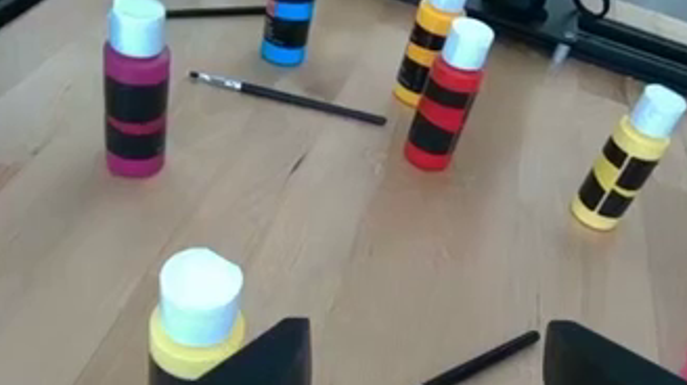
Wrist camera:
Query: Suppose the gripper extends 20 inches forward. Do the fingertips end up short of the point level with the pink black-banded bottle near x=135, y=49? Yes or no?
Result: No.
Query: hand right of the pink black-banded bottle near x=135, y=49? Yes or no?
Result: Yes.
